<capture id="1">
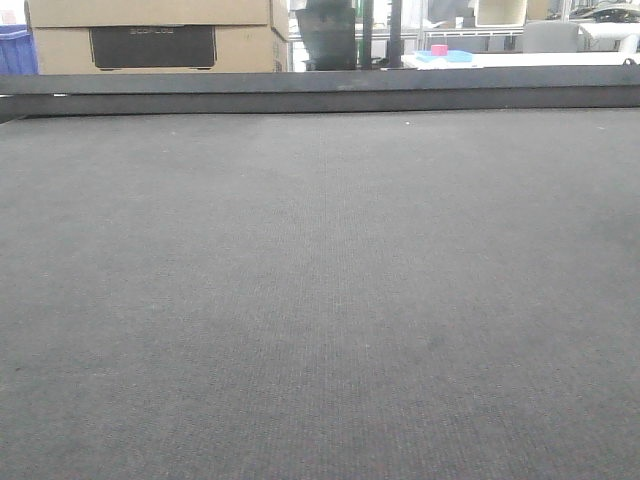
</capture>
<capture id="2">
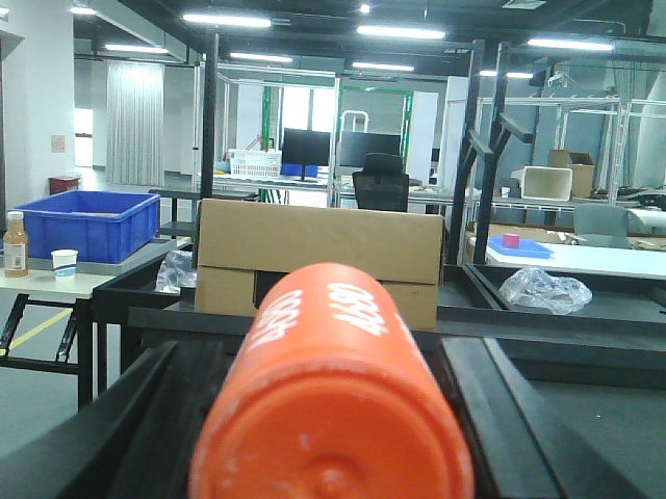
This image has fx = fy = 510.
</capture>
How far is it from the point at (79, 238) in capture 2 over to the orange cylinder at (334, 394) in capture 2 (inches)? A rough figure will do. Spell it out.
sixty-two inches
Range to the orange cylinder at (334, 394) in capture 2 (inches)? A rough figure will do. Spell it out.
three inches
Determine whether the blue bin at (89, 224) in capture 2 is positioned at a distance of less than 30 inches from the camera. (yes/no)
no
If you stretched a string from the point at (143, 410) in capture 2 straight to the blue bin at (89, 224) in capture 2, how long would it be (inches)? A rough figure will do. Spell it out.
sixty inches
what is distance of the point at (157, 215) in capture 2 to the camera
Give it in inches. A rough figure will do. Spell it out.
seventy-four inches
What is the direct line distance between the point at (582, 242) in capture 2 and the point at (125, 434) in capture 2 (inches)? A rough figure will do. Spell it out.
one hundred thirty-seven inches
